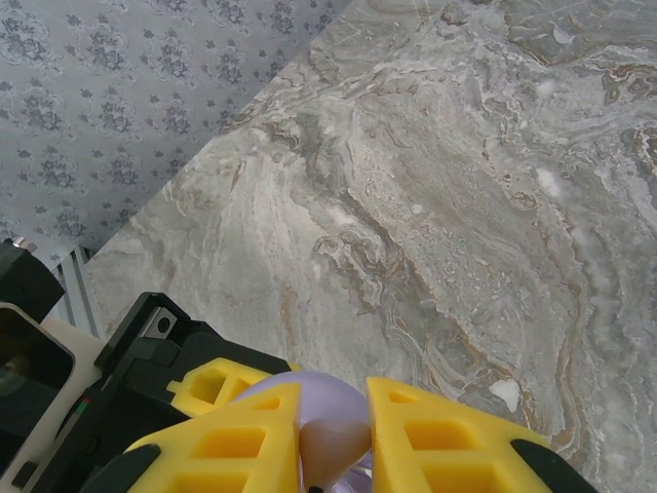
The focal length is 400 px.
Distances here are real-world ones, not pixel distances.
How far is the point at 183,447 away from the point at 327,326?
0.310 metres

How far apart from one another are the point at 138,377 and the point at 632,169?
1.204 feet

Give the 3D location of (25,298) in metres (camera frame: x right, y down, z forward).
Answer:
(-0.078, 0.013, 0.101)

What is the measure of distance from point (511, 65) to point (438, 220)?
193mm

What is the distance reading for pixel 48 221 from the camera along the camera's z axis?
0.587 m

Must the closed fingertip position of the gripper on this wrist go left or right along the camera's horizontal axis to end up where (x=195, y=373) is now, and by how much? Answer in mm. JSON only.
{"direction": "left", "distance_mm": 45}

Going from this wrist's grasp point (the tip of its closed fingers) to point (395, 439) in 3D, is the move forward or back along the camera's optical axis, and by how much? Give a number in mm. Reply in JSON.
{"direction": "back", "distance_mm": 29}

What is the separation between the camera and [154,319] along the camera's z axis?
0.154 metres

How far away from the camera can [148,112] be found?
588 millimetres

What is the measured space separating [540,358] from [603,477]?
7.4 cm

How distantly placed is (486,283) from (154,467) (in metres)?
0.306

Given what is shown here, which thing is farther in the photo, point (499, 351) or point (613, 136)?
point (613, 136)

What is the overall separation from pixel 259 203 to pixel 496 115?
0.280 metres

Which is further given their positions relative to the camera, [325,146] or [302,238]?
[325,146]

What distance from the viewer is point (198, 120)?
638mm

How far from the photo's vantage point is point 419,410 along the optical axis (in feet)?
0.242

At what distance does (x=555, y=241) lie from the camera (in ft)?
1.031

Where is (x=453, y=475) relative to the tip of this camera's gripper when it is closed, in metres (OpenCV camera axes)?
(0.017, -0.002, -0.035)

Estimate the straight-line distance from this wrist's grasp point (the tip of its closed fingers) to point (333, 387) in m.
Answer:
0.004

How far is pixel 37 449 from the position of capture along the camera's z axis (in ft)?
0.371

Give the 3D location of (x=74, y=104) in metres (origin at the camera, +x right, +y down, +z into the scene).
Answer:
(-0.340, -0.188, 0.526)

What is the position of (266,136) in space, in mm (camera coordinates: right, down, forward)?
(-88, -151, 549)

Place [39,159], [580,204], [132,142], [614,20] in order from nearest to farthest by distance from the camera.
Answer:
[580,204] → [614,20] → [39,159] → [132,142]

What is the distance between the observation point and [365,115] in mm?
480

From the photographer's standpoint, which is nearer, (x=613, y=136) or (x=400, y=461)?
(x=400, y=461)

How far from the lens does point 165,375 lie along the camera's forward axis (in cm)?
13.2

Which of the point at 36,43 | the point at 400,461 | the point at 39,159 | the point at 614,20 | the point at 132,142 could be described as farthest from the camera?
the point at 132,142
